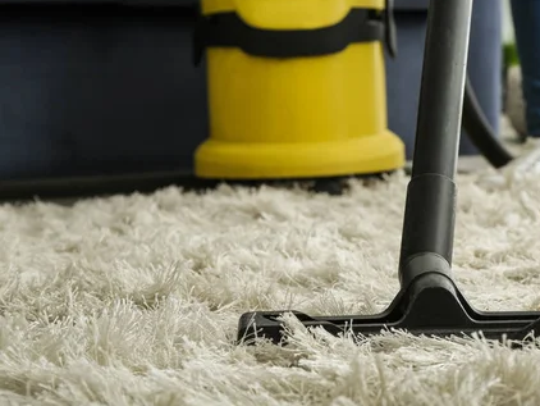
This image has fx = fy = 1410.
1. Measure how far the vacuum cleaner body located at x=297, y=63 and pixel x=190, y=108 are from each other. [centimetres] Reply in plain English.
A string stretched from the vacuum cleaner body located at x=297, y=63 to pixel x=190, y=108 would measure 37.0 cm.
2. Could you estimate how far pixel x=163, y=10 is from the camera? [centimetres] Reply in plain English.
Pixel x=163, y=10 appears at a camera distance of 243.9 cm.
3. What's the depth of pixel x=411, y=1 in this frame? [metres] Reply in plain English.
The distance between the lens and pixel x=411, y=1 is 2.527 m.
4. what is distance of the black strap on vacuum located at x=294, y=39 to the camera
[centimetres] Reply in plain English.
The z-distance from the camera to the black strap on vacuum located at x=294, y=39 is 216.2 cm.
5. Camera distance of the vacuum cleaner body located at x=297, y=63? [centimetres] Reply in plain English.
From the lens, the vacuum cleaner body located at x=297, y=63 is about 217.8 cm away.
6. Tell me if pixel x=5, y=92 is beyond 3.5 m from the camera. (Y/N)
N
